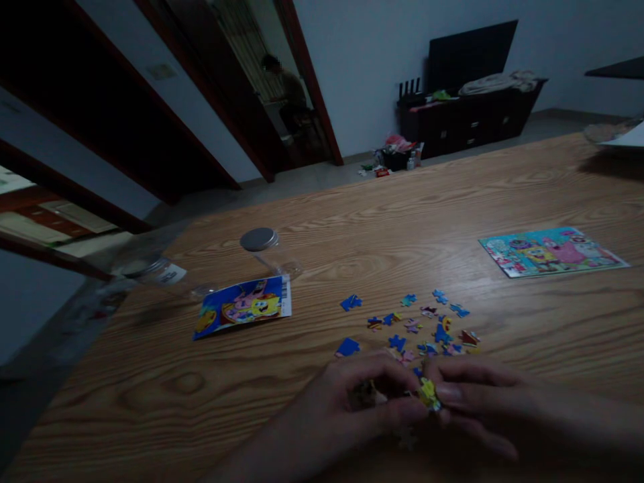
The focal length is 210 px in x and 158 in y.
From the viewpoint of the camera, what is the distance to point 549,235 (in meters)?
0.29

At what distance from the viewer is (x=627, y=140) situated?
1.116 feet

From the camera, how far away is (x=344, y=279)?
14.12 inches

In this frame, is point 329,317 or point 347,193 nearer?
point 329,317

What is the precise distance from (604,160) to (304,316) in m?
0.79

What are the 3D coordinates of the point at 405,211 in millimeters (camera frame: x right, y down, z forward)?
(190, -89, 444)

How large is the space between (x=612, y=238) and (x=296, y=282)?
0.52 meters

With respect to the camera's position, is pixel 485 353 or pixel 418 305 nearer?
pixel 485 353

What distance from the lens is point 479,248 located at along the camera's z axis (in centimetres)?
31.9

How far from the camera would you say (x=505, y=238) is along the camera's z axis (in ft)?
1.04

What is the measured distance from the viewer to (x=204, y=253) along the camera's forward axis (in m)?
0.54

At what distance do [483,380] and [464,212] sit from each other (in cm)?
36.9

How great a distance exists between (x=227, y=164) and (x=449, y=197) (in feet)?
8.08

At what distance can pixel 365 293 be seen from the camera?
324mm

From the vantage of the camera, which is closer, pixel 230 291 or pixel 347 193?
pixel 230 291

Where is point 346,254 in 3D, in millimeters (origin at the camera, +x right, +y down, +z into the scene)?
(52, 32, 402)

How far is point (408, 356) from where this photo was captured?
24.1 centimetres

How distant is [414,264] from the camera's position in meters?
0.34

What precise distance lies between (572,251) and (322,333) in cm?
41.1

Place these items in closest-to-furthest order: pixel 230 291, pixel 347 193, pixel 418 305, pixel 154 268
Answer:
pixel 418 305
pixel 154 268
pixel 230 291
pixel 347 193

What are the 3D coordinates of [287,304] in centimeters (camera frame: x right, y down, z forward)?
(-5.3, 13.6, 35.4)

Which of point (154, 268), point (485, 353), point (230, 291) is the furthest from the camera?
point (230, 291)

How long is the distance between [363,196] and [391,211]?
0.11 metres
